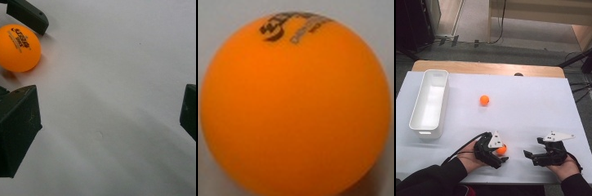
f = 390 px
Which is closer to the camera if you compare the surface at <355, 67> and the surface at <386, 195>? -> The surface at <355, 67>.
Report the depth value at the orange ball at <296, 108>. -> 67 millimeters.
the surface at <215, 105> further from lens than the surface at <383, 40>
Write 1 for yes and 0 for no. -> 0
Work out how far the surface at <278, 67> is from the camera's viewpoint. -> 67 millimeters.
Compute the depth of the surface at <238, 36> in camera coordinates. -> 74 millimeters.
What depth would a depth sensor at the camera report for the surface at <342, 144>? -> 70 millimeters.
